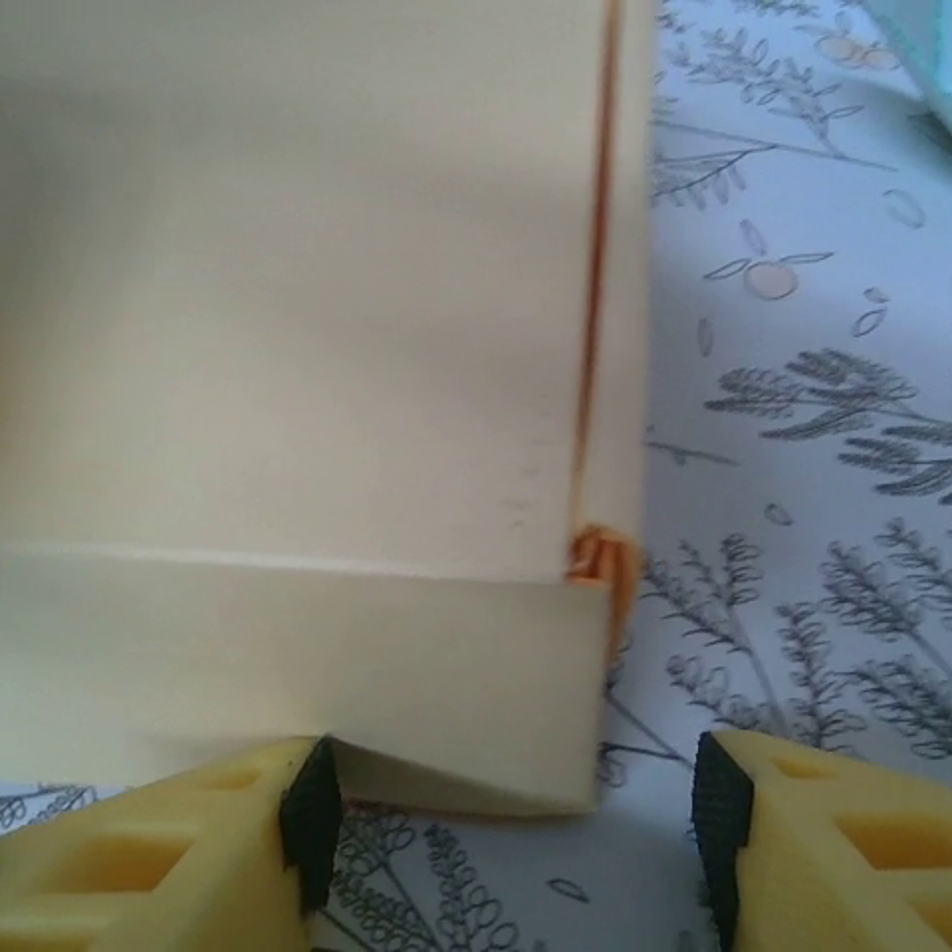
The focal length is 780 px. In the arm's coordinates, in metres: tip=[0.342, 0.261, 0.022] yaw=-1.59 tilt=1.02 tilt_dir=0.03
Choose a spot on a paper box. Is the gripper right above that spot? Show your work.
Paper box: at (268, 461)
Going straight down, the gripper lands at: (519, 770)
Gap right in the picture ≈ -0.023 m
Gap up in the picture ≈ 0.024 m
Picture right, in the arm's axes = (cos(yaw), sin(yaw)) = (cos(-1.59), sin(-1.59)) = (-0.019, -1.000)
Picture up, in the arm's axes = (-sin(yaw), cos(yaw)) = (1.000, -0.019)
Move = gap right · picture right + gap up · picture up = -0.023 · (-0.019, -1.000) + 0.024 · (1.000, -0.019) = (0.024, 0.023) m
New position = tip + move = (0.342, 0.261) + (0.024, 0.023) = (0.366, 0.284) m
Distance to move = √(0.024² + 0.023²) = 0.033 m
Lined up (within 0.02 m)? 0.033 ≥ 0.02, so no
